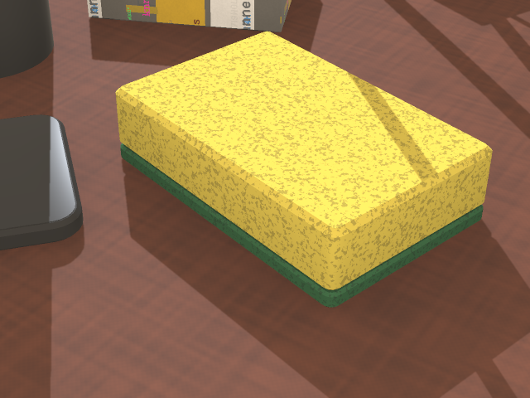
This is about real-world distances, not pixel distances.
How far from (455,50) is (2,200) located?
21.6 cm

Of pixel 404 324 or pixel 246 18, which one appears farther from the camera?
pixel 246 18

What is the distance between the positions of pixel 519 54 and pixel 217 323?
0.22 m

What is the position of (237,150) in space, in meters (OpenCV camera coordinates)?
(-0.009, -0.016, 0.330)

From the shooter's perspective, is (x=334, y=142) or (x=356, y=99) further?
(x=356, y=99)

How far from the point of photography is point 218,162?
1.076ft

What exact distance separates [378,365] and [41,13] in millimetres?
228

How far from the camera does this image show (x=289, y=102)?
0.36 meters

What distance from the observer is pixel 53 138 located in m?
0.38

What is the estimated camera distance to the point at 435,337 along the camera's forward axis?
303mm

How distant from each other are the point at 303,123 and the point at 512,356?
104mm

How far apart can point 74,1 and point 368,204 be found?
24.3 cm

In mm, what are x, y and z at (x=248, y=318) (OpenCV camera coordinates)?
(-5, 36, 309)

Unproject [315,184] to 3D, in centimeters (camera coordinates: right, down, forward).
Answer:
(1.6, -0.4, 31.5)

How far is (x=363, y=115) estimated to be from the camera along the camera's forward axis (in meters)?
0.35

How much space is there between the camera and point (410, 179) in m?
0.32

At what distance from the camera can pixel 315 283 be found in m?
0.31

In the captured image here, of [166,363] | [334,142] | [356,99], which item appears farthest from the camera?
[356,99]

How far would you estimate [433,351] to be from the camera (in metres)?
0.30

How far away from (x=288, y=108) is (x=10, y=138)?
0.345 ft

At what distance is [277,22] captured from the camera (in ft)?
1.52

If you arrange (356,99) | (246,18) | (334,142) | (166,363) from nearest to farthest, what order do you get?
(166,363)
(334,142)
(356,99)
(246,18)
